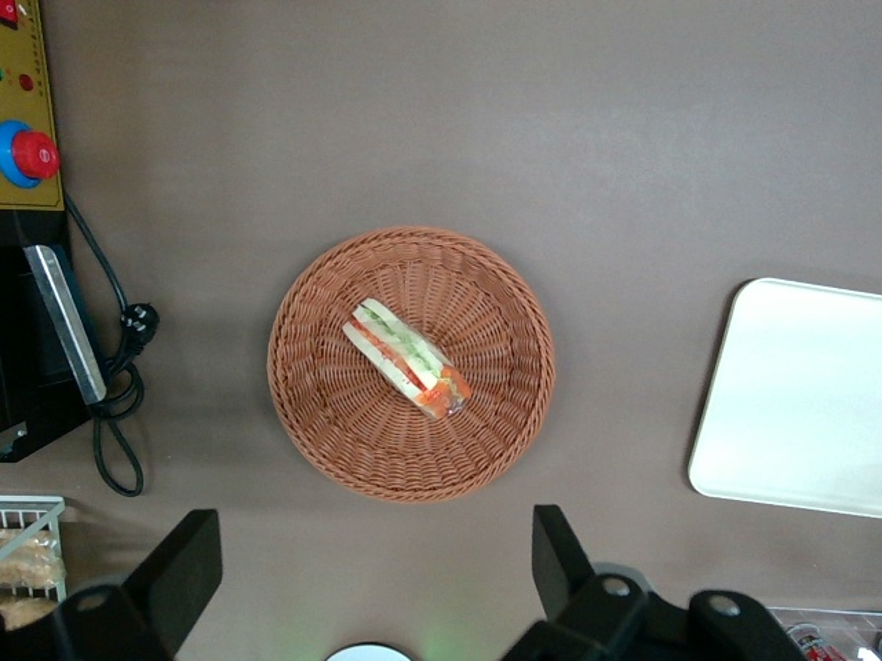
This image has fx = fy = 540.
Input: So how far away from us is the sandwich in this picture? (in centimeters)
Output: 49.4
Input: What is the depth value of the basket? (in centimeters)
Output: 58.4
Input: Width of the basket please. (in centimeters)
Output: 29.2
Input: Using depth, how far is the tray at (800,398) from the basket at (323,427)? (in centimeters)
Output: 55.1
